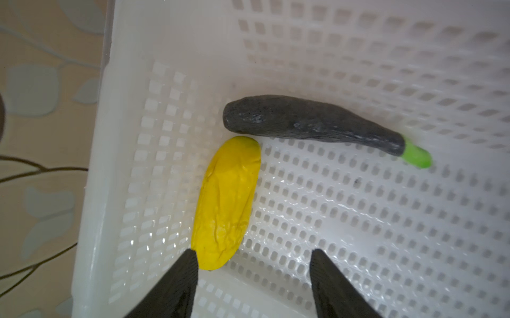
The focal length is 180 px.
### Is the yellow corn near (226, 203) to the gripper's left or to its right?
left

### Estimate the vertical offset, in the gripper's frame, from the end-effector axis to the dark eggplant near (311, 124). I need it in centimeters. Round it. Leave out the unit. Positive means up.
+5

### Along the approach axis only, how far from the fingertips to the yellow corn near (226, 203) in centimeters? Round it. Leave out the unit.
6

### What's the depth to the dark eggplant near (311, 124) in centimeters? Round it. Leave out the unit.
14

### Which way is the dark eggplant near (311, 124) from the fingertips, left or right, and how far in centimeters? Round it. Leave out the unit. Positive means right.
+5

